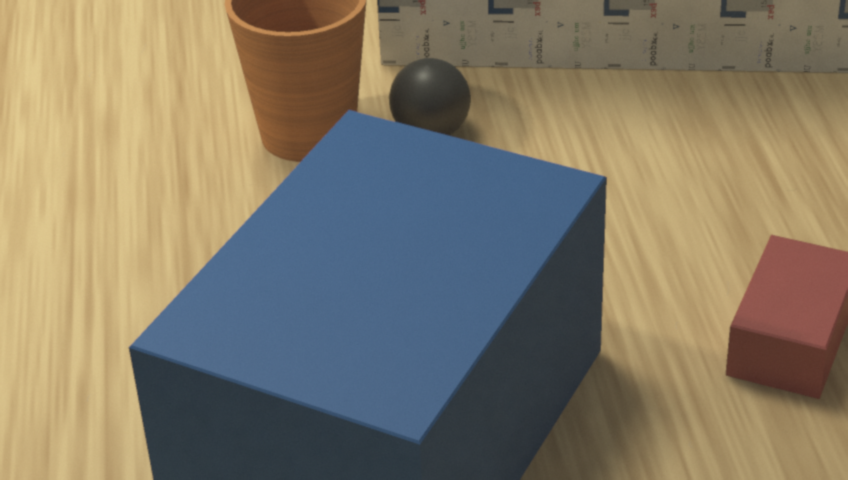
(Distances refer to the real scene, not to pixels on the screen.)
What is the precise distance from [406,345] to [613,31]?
333 mm

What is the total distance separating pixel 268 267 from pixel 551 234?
0.346 feet

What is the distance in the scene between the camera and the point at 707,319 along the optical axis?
76.0 cm

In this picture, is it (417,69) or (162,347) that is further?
(417,69)

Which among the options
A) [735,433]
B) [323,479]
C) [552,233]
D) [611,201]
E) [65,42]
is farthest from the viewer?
[65,42]

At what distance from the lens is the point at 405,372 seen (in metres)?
0.606

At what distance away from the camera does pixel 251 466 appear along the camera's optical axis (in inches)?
24.77

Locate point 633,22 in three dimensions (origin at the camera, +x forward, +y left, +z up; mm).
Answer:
(896, -105, 109)

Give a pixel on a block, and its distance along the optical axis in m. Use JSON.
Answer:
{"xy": [791, 317], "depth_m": 0.716}

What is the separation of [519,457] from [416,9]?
0.301 m

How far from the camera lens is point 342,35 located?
2.678 ft

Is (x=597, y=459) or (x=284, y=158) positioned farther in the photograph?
(x=284, y=158)

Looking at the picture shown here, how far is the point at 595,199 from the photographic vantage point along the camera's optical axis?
2.244 feet

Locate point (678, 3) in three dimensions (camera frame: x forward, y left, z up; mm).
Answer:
(887, -127, 118)

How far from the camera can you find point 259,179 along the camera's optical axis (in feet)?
2.792

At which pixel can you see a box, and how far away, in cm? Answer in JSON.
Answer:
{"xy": [382, 318], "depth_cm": 62.8}

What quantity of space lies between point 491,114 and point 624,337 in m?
0.177

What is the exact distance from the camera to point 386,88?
909mm

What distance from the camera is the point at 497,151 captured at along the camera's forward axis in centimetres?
70.5
